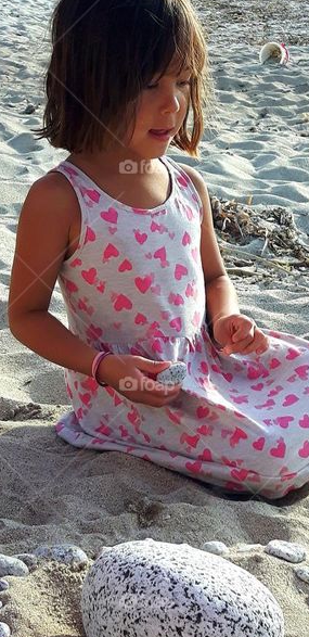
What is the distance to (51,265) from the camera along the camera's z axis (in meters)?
2.61

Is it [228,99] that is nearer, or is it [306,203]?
[306,203]

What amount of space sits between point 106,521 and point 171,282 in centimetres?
68

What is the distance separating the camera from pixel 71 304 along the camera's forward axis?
2.75m

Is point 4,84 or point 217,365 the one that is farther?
point 4,84

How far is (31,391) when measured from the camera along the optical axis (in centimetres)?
319

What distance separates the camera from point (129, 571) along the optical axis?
1.86 meters

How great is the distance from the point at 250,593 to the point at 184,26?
4.25 feet

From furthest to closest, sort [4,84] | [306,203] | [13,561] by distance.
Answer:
[4,84] > [306,203] > [13,561]

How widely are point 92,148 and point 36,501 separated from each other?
35.0 inches

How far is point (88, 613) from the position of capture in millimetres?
1887

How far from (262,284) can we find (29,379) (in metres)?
1.40

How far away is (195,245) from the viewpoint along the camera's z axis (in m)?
2.81

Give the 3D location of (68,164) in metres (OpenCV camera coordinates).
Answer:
(-0.22, -0.40, 2.64)

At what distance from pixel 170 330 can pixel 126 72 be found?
2.29ft

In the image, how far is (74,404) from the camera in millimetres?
2821

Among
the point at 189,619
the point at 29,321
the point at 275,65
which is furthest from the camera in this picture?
the point at 275,65

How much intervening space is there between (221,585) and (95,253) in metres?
1.06

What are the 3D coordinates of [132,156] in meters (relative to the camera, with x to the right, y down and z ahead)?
(-0.06, -0.42, 2.68)

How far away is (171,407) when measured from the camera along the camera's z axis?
8.69ft

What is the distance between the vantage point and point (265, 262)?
15.0ft

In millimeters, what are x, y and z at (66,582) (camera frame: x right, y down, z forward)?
(-182, 546, 2118)

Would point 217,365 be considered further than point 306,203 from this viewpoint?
No
